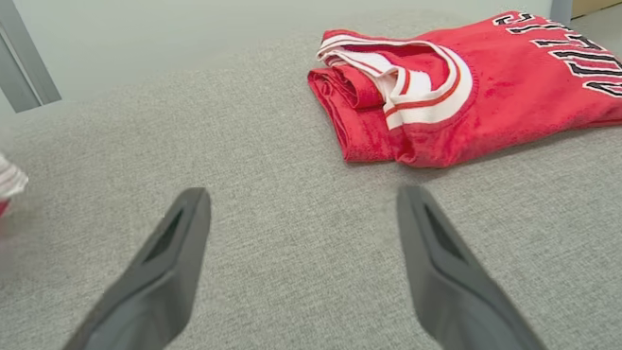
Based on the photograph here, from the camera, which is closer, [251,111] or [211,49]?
[251,111]

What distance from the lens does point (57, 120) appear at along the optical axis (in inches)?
15.78

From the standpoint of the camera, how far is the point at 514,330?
72 mm

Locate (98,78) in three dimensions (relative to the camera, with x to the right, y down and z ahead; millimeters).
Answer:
(-345, -156, 736)

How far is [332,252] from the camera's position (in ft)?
0.780

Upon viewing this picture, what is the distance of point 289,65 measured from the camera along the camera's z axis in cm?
41.7

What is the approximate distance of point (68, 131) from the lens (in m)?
0.371

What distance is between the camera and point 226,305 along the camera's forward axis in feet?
0.723

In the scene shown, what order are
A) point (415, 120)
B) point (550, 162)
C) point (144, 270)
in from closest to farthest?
point (144, 270)
point (415, 120)
point (550, 162)

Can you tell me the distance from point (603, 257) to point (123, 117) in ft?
1.116

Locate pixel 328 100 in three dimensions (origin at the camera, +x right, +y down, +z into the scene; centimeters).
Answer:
(1.2, -5.3, 33.2)

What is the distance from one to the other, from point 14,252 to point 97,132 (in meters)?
0.127

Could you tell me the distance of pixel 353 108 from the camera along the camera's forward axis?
1.054ft

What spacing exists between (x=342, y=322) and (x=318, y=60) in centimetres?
23.6

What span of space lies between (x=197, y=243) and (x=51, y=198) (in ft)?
0.813

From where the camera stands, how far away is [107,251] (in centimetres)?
25.2

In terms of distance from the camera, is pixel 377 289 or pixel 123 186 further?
pixel 123 186

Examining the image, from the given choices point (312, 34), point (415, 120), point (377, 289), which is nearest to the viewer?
point (377, 289)

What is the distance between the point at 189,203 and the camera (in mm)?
99

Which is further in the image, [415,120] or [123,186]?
[123,186]

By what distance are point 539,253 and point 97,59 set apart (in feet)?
2.302

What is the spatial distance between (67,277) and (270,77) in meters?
0.232

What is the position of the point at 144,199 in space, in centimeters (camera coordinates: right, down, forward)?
(-10.3, 1.5, 28.3)
